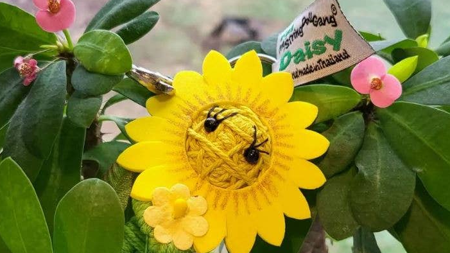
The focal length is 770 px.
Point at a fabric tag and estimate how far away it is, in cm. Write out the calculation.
Pixel: (319, 42)
Endpoints: (273, 70), (350, 24)
Size in the image = sqrt((350 - 273)**2 + (70 - 24)**2) = 90 px
Real size ~ 2.4 cm
Depth = focal length * real size / size in the image = 770 * 2.4 / 90 = 20.5 cm
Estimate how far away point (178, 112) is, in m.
0.200
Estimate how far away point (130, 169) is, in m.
0.196
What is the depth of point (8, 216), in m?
0.186
